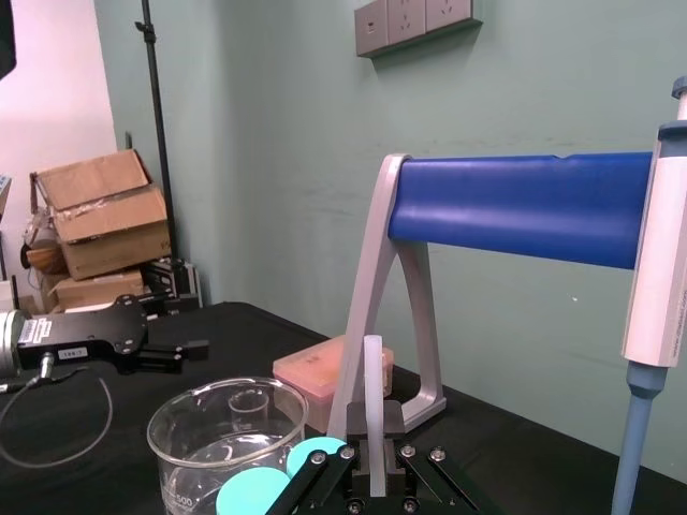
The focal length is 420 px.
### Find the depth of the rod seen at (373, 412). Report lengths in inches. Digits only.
6.1

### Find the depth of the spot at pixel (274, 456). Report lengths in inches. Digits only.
8.7

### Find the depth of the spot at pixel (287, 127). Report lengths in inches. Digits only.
43.6

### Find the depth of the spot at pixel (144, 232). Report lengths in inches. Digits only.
67.3

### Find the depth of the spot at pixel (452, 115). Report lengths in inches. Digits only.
29.3

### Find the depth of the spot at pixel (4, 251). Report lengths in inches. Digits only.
81.8

